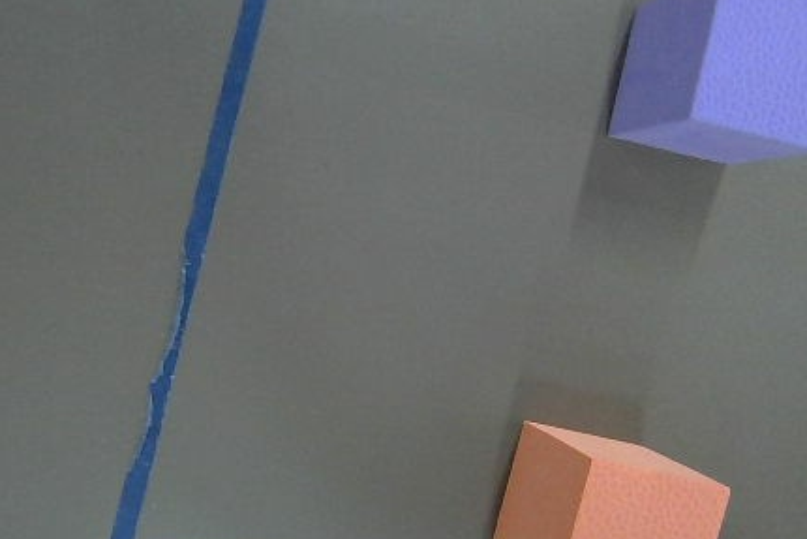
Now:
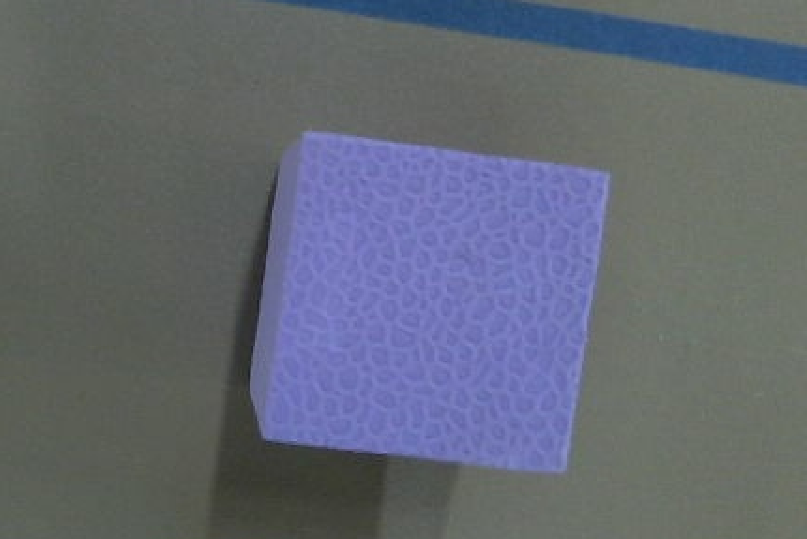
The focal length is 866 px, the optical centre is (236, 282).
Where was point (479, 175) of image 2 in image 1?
out of view
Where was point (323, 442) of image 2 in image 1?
[718, 122]
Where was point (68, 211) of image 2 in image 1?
[516, 22]
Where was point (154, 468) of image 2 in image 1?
[548, 180]
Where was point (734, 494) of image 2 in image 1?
out of view
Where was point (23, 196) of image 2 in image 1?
[492, 11]
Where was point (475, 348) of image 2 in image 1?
[792, 82]
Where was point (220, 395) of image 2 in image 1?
[589, 140]
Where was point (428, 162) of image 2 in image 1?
out of view
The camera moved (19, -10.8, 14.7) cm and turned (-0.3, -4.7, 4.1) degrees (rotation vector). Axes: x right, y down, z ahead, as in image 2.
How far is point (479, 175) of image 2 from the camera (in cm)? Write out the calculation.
Match in image 1: out of view, so can't triangulate
Depth ~ 16.6 cm
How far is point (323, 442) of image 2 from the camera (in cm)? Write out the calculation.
Match in image 1: (718, 122)
Lens distortion: small
Without the rotation = (718, 122) rotated by (0.3, 4.7, -4.1) degrees = (802, 71)
Shift in x = 802 - 323 = 479 px
Pixels from centre = 802 - 236 = 566 px
Depth = (focal length * move right - pixels from centre * move ahead) / shift = (866 * 19 - 566 * 14.7) / 479 = (16454 - 8320.2) / 479 = 8133.8 / 479 = 17.0 cm
